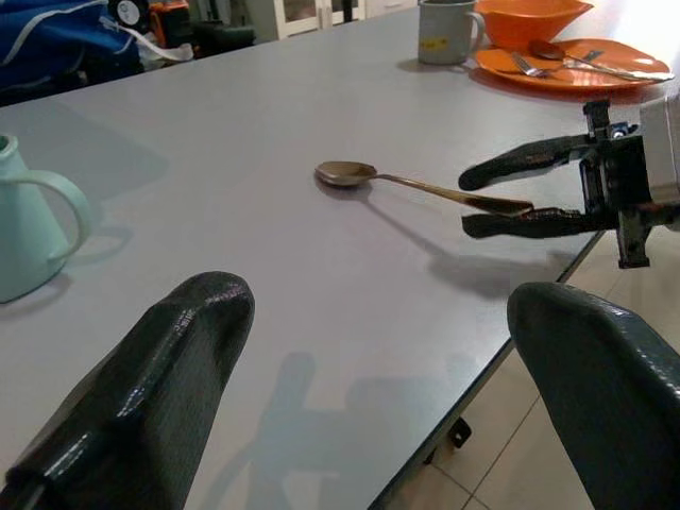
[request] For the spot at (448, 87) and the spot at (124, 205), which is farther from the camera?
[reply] The spot at (448, 87)
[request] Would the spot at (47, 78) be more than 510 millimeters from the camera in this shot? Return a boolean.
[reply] True
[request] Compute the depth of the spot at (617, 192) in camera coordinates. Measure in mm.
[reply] Approximately 223 millimeters
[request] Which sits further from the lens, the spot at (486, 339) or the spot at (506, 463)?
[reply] The spot at (506, 463)
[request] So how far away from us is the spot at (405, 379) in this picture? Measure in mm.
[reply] Approximately 197 millimeters
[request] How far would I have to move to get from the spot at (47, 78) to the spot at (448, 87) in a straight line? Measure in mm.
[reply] Approximately 637 millimeters
